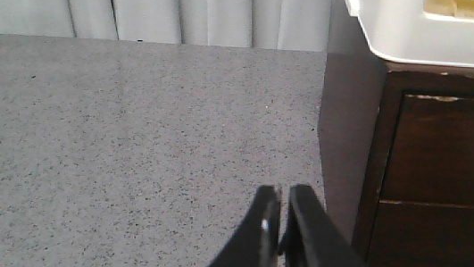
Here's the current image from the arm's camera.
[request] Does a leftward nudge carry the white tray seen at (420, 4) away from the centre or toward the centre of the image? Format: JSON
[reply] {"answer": "toward the centre"}
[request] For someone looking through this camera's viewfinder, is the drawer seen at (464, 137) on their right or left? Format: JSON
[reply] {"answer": "right"}
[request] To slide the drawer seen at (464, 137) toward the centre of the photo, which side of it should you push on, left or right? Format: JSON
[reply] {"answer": "right"}
